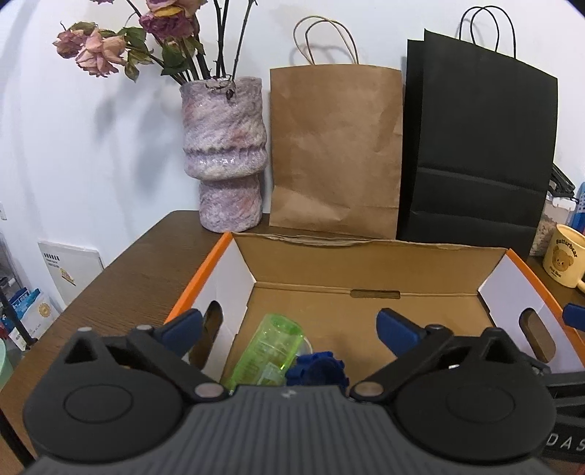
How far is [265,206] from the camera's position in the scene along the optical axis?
488 mm

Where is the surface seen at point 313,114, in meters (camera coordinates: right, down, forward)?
(0.033, -0.193, 0.373)

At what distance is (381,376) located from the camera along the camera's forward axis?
66 millimetres

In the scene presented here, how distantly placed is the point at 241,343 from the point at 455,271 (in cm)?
24.3

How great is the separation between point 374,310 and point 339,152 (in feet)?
0.76

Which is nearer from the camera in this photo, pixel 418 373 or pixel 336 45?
pixel 418 373

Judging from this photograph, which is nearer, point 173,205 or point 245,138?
point 245,138

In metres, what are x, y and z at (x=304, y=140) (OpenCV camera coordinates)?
(0.021, -0.156, 0.393)

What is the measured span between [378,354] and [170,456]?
224 mm

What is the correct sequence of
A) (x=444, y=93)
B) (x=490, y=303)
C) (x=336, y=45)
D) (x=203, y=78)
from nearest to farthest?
(x=490, y=303) < (x=444, y=93) < (x=203, y=78) < (x=336, y=45)

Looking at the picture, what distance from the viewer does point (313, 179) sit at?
0.41 metres

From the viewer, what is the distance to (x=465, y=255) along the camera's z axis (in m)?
0.26

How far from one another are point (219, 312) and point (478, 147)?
382 mm

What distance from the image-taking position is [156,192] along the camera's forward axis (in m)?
0.55

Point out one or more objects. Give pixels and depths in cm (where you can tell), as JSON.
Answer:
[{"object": "brown paper bag", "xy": [335, 150], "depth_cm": 38.1}, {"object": "purple vase", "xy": [225, 154], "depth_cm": 35.6}, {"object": "dark blue ridged toy", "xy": [318, 369]}, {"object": "green transparent bottle", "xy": [269, 353]}, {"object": "open cardboard box", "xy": [366, 270], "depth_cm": 28.5}, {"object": "black paper bag", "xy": [479, 146], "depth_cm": 29.6}]

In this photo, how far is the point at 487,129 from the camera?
0.28 metres

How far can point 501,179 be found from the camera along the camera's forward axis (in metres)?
0.31

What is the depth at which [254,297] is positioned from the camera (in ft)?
0.96
